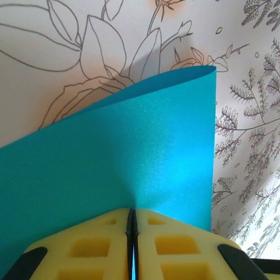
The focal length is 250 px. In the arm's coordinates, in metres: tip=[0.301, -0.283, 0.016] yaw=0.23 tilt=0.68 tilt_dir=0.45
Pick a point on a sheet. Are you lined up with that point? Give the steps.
Sheet: at (113, 167)
Where the gripper would land if it went straight down: (129, 217)
Error right in the picture: about -0.009 m
Error up in the picture: about 0.026 m
Picture right, in the arm's axes = (cos(yaw), sin(yaw)) = (cos(0.23), sin(0.23)) = (0.974, 0.228)
Picture up, in the arm's axes = (-sin(yaw), cos(yaw)) = (-0.228, 0.974)
Move = error right * picture right + error up * picture up = -0.009 * (0.974, 0.228) + 0.026 * (-0.228, 0.974) = (-0.015, 0.023) m
New position = tip + move = (0.301, -0.283) + (-0.015, 0.023) = (0.286, -0.260) m
Distance to move = sqrt((-0.015)^2 + 0.023^2) = 0.027 m
Lined up (within 0.02 m)? 0.027 >= 0.02, so no
